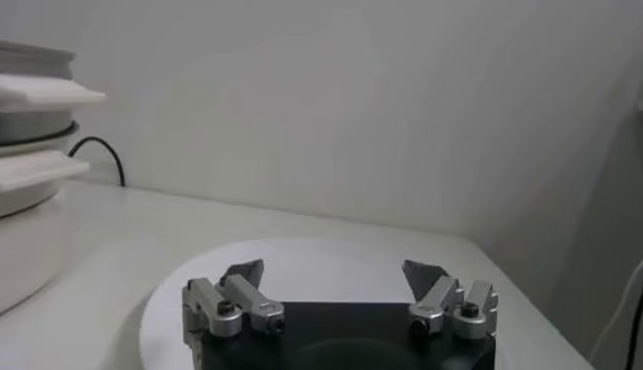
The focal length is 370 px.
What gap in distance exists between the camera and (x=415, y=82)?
0.62 m

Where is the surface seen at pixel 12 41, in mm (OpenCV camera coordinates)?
(-512, -239, 597)

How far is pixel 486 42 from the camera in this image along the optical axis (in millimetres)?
602

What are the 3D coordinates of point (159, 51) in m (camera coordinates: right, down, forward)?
(-0.267, -0.220, 0.596)

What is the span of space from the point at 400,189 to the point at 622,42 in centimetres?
43.8

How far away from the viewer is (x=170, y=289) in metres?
0.34

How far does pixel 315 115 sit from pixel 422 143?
19.3 centimetres

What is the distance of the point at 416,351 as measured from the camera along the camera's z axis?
0.13 metres

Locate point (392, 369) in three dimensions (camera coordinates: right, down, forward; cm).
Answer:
(2.4, 6.2, 12.4)

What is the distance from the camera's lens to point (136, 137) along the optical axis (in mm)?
631

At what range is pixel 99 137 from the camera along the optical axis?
2.048ft

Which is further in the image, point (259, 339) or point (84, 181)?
point (84, 181)

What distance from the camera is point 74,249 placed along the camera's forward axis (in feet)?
1.41

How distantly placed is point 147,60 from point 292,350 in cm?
60.5

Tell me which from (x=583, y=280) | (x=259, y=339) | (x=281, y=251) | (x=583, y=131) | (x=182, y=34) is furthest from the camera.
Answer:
(x=583, y=280)

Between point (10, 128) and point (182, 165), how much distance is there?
14.73 inches

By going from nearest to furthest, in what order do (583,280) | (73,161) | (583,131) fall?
(73,161)
(583,131)
(583,280)

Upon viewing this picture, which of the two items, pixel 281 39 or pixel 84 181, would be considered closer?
pixel 281 39

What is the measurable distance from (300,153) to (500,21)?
39.2cm

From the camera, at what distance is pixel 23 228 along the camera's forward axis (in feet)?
0.99

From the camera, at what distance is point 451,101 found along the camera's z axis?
0.63 metres

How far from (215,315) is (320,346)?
4.2 cm

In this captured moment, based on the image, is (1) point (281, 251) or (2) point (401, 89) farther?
(2) point (401, 89)
